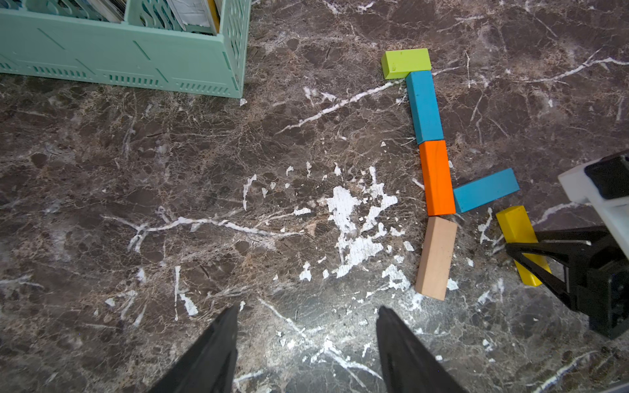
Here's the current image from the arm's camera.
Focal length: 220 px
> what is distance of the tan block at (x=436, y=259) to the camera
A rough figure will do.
It's 27 centimetres away.
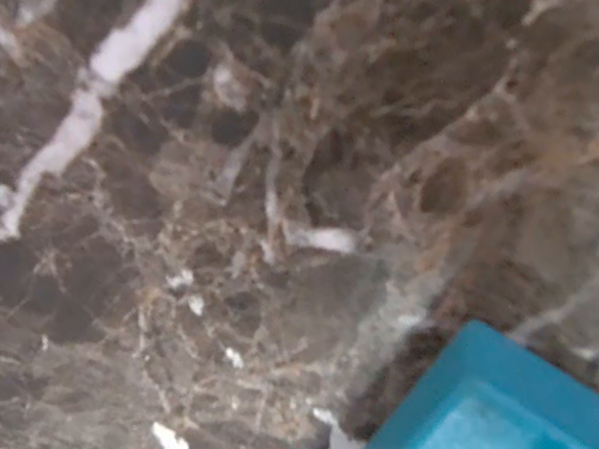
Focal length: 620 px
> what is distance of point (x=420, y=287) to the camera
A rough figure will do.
It's 10 centimetres away.
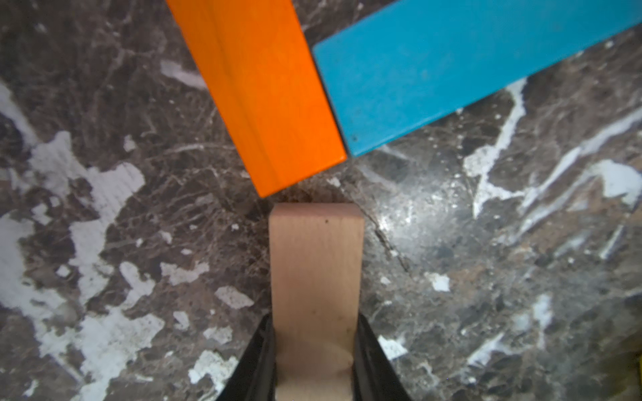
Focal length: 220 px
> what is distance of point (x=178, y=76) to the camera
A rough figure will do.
It's 7 centimetres away.
